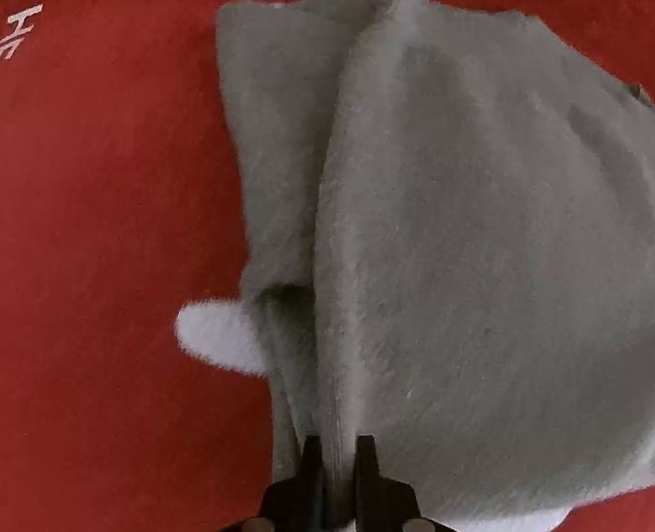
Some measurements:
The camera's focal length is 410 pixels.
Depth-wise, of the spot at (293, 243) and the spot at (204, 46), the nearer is the spot at (293, 243).
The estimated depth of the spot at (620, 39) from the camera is 8.8 inches.
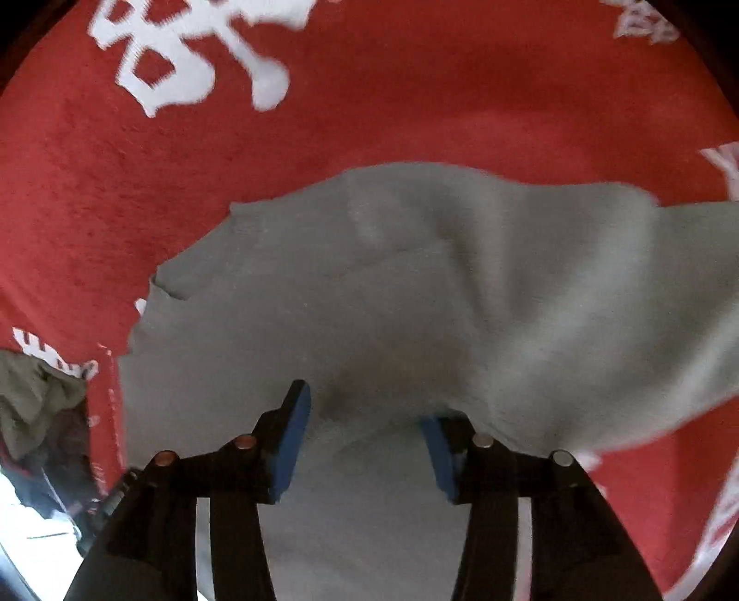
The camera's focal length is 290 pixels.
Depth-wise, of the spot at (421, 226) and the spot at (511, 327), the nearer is the spot at (511, 327).
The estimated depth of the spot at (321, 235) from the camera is 5.9 inches.
